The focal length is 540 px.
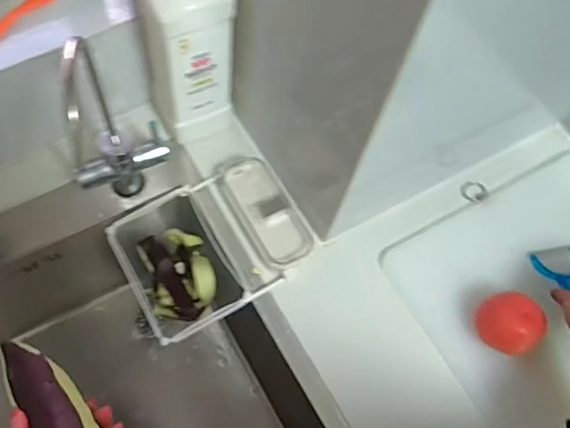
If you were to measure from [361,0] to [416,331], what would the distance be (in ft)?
1.202

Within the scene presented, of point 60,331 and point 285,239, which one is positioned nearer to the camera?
point 285,239

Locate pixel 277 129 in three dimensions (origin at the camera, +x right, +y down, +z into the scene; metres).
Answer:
(-0.013, -0.104, 0.694)

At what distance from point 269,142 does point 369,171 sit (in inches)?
5.18

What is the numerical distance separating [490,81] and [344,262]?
30.3 centimetres

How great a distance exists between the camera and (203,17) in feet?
1.756

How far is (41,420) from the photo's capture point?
396mm

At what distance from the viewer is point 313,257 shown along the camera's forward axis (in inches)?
25.05

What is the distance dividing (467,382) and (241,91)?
16.89 inches

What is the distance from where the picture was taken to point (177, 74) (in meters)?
0.574

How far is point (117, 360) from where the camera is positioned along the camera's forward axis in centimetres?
88.2

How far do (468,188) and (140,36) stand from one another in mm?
428

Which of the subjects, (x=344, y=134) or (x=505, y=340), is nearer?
(x=505, y=340)

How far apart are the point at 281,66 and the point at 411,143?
0.190 m

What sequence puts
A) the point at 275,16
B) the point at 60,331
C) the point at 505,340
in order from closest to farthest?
the point at 505,340 < the point at 275,16 < the point at 60,331

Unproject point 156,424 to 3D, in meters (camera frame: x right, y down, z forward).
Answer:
(-0.232, 0.376, 0.911)

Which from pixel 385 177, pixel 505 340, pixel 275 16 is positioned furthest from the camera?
pixel 385 177

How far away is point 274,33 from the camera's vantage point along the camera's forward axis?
646 millimetres

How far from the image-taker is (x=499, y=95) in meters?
0.732

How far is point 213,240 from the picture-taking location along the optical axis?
2.055 ft

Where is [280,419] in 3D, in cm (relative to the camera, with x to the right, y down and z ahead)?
(-0.7, 27.9, 70.9)

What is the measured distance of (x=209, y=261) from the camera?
0.628m
